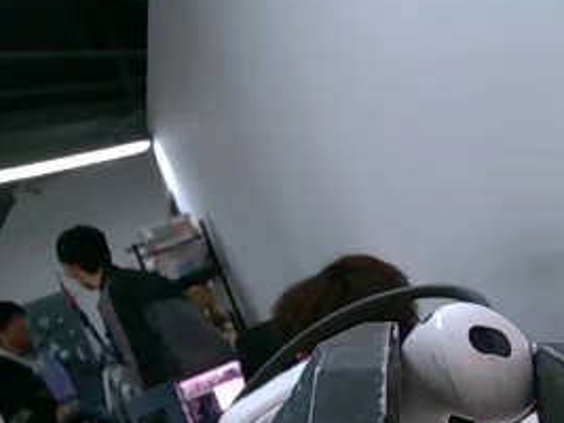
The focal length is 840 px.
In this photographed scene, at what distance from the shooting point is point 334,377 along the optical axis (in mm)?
77

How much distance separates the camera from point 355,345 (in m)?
0.087

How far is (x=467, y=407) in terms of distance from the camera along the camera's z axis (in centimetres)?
9.6

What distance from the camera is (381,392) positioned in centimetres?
7.4

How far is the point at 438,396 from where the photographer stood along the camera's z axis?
98 millimetres
